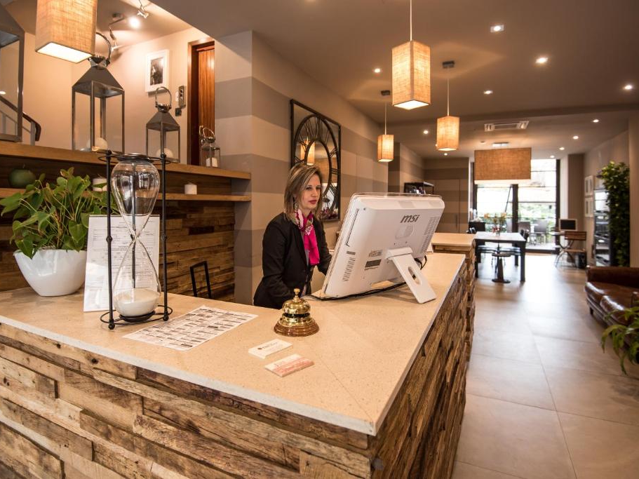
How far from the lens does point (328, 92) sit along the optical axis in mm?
5326

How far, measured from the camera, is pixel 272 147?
400cm

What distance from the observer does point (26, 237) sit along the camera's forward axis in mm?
1293

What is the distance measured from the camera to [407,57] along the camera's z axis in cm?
278

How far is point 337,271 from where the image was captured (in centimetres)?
141

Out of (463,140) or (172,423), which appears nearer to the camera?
(172,423)

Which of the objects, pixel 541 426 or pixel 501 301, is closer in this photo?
pixel 541 426

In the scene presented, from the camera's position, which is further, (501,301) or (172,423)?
(501,301)

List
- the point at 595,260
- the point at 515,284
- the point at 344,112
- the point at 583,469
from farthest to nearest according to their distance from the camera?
the point at 595,260 → the point at 515,284 → the point at 344,112 → the point at 583,469

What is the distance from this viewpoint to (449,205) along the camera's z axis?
13272 millimetres

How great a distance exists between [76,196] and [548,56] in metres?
4.78

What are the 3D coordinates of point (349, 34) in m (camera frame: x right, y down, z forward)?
(0.29, -1.96, 3.74)

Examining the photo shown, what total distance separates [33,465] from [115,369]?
57 centimetres

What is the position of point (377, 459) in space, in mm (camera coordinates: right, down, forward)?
(100, 382, 680)

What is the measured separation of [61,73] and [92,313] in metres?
5.42

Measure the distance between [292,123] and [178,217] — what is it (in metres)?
1.84

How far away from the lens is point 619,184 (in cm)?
680

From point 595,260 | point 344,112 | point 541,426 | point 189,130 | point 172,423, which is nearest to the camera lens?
point 172,423

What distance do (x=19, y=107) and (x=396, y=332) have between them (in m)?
2.10

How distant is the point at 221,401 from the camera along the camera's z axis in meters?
0.81

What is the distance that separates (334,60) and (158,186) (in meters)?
3.78

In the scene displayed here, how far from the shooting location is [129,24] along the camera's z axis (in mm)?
4268

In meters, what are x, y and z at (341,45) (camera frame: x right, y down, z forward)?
(0.22, -1.98, 3.99)
